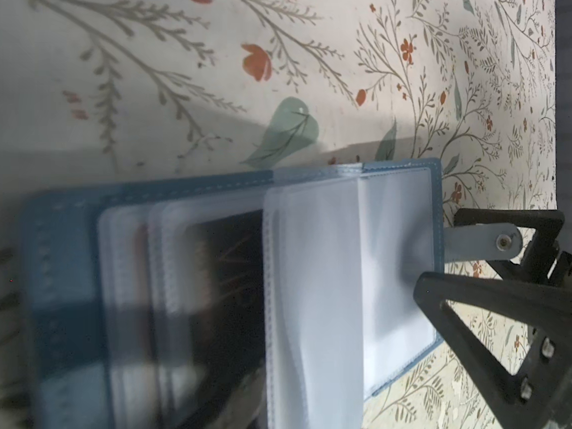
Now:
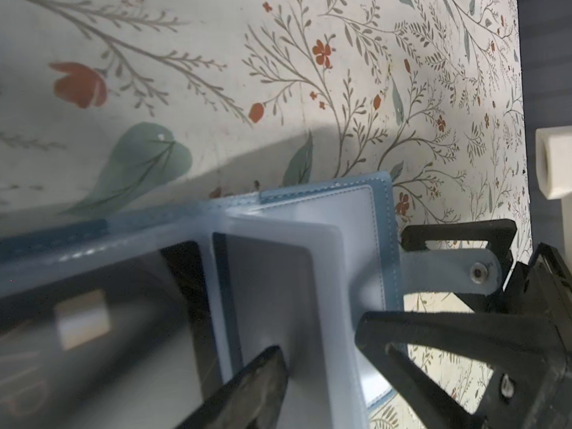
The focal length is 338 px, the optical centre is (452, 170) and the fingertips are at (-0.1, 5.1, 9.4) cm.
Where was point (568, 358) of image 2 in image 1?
out of view
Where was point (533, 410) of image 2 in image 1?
[570, 371]
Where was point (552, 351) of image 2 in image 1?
out of view
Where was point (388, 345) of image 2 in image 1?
[442, 302]
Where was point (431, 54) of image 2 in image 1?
[485, 58]
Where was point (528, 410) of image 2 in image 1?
[566, 371]
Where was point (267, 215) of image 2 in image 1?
[366, 182]
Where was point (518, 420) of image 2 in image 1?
[556, 379]
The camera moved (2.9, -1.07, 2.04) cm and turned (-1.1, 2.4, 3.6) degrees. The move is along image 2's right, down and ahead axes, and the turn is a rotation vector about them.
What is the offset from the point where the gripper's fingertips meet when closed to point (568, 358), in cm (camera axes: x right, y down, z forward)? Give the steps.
In image 1: out of view, so can't triangulate
Estimated depth ≈ 12.4 cm
Right of the camera ≈ 4.3 cm
Down from the camera ≈ 6.4 cm
From the fingertips = (right, down, depth) − fingertips = (4.3, 6.4, 12.4) − (-0.1, 5.1, 9.4) = (4.4, 1.3, 3.0) cm
Between the fingers? no
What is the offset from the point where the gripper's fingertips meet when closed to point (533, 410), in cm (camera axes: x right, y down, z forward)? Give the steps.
In image 1: (570, 371)
Lens distortion: small
With the camera's turn undone = (570, 371) rotated by (1.1, -2.4, -3.6) degrees = (565, 352)
Disparity in y = 352 − 410 = -58 px
Pixels from centre = 352 − 170 = 182 px
Depth = (focal length × move down − pixels from centre × move ahead) ÷ disparity = (338 × (-1.07) − 182 × 2.04) ÷ (-58) = (-361.66 − 371.28) ÷ (-58) = -732.94 ÷ (-58) = 12.6 cm
Right of the camera ≈ 3.0 cm
Down from the camera ≈ 8.3 cm
From the fingertips = (right, down, depth) − fingertips = (3.0, 8.3, 12.6) − (-0.1, 5.1, 9.4) = (3.1, 3.2, 3.2) cm
Between the fingers? no
